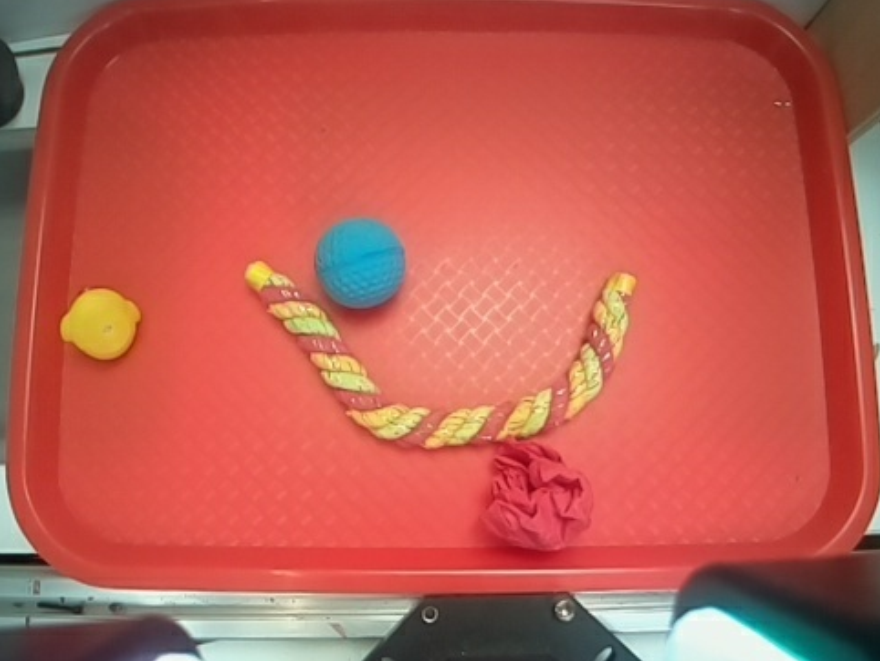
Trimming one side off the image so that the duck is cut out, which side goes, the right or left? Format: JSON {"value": "left"}
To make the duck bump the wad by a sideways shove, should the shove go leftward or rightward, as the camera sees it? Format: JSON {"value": "rightward"}
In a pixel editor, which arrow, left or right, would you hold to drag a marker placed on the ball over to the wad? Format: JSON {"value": "right"}
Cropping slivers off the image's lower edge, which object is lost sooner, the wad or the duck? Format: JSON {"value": "the wad"}
